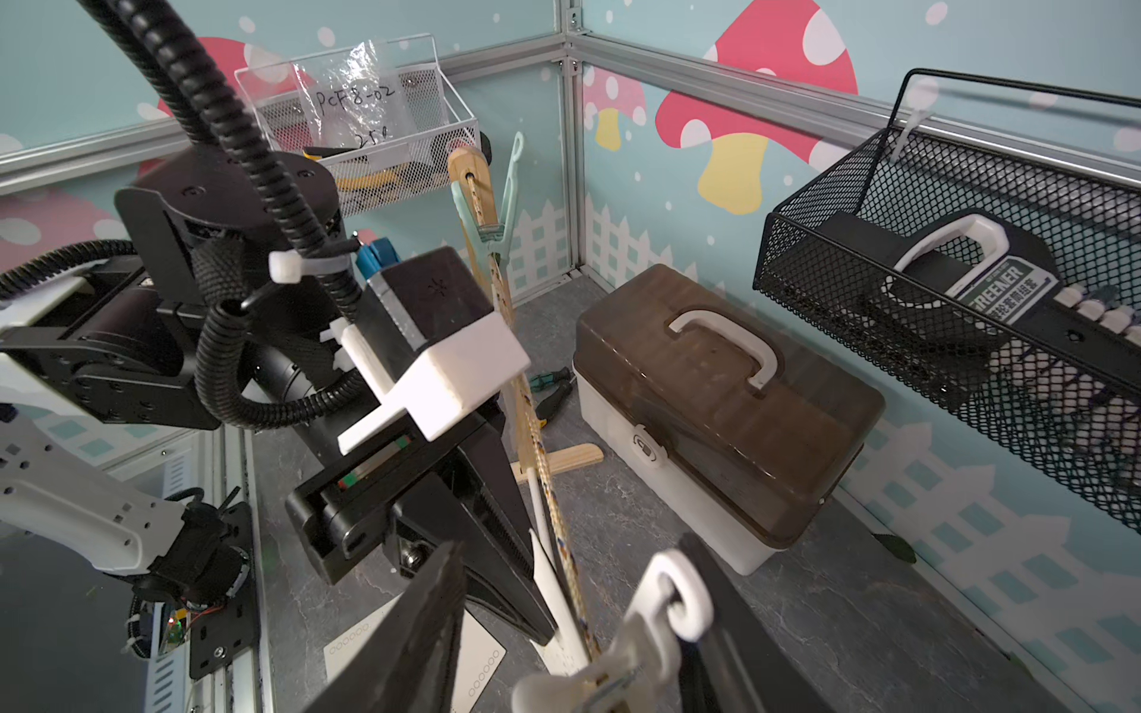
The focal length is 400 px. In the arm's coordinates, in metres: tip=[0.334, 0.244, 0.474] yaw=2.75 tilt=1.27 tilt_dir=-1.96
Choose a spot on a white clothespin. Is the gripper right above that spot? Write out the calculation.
White clothespin: at (655, 622)
Spot straight below the gripper: below the image
Error right in the image ≈ 0.016 m
Error up in the image ≈ -0.014 m (measured parallel to the ground, though from here the point appears above the landing spot)
Image right, in the arm's axes = (cos(yaw), sin(yaw)) = (cos(2.75), sin(2.75)) = (-0.924, 0.382)
Image up, in the arm's axes = (-sin(yaw), cos(yaw)) = (-0.382, -0.924)
Move = error right * image right + error up * image up = 0.016 * (-0.924, 0.382) + (-0.014) * (-0.382, -0.924) = (-0.009, 0.019) m
Target = tip + move = (0.334, 0.244) + (-0.009, 0.019) = (0.325, 0.263) m
Distance to move = sqrt((-0.009)^2 + 0.019^2) = 0.021 m
Lined up (within 0.02 m)? 0.021 >= 0.02, so no
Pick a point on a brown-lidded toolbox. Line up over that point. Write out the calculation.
Brown-lidded toolbox: at (711, 394)
Spot straight below the gripper: below the image
Error right in the image ≈ 0.151 m
Error up in the image ≈ 0.241 m
Image right, in the arm's axes = (cos(yaw), sin(yaw)) = (cos(2.75), sin(2.75)) = (-0.924, 0.382)
Image up, in the arm's axes = (-sin(yaw), cos(yaw)) = (-0.382, -0.924)
Move = error right * image right + error up * image up = 0.151 * (-0.924, 0.382) + 0.241 * (-0.382, -0.924) = (-0.232, -0.165) m
Target = tip + move = (0.334, 0.244) + (-0.232, -0.165) = (0.102, 0.079) m
Distance to move = sqrt((-0.232)^2 + (-0.165)^2) = 0.285 m
Lined up to begin with (within 0.02 m)? 0.285 >= 0.02, so no
